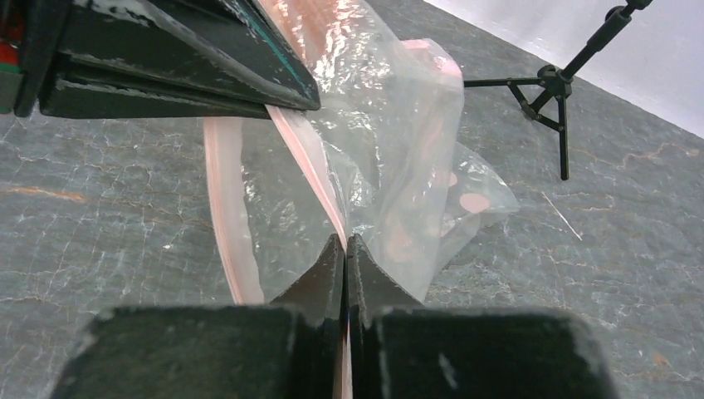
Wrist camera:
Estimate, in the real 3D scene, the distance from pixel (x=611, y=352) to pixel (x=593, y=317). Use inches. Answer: around 1.3 in
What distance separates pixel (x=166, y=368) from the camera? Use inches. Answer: around 1.2 in
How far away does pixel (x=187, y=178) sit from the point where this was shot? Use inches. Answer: around 12.8 in
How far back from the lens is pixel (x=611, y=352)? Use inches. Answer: around 13.7 in
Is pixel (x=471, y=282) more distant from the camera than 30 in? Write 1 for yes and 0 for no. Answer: 0
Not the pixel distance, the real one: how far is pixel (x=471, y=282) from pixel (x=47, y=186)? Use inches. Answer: around 14.9 in
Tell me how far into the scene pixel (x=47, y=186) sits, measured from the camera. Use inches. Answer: around 11.4 in
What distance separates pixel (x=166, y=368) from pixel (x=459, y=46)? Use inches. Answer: around 23.8 in
